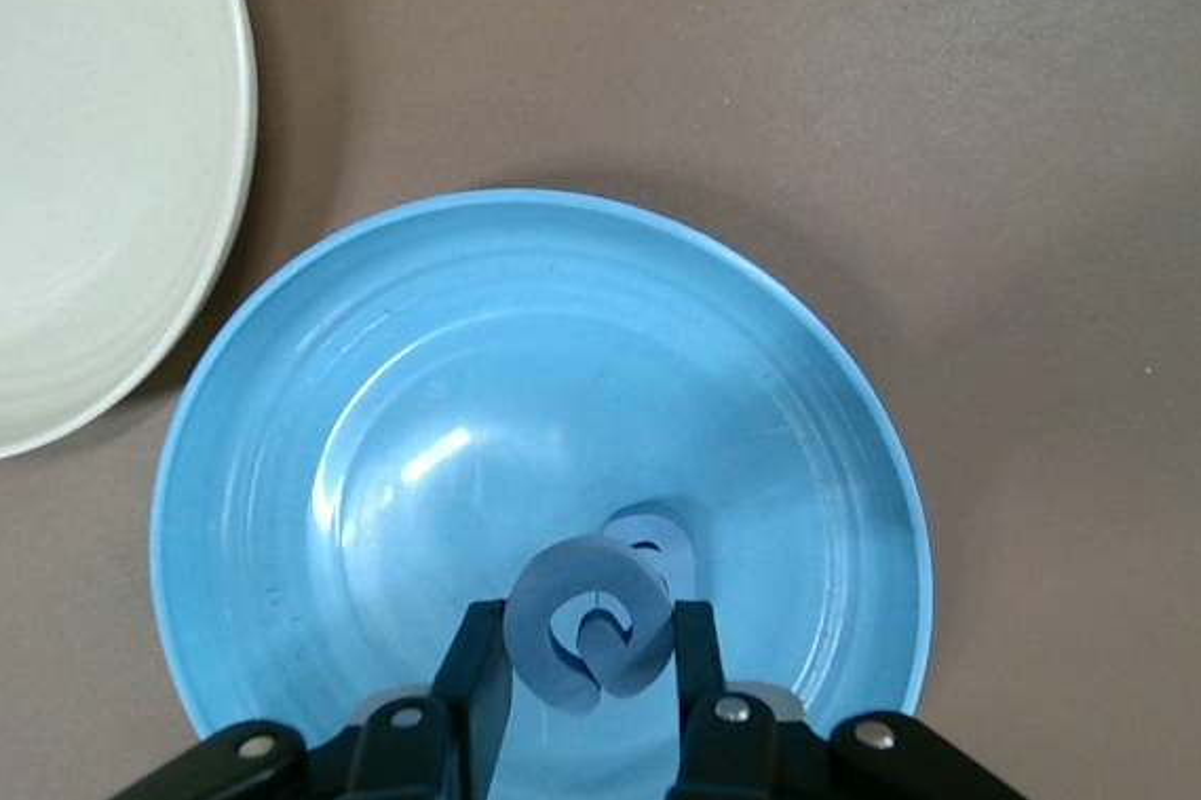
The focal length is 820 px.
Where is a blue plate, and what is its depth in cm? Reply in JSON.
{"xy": [490, 370], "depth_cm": 21.7}
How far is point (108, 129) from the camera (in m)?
0.22
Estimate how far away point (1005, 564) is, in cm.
21.5
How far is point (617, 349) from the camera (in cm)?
21.1
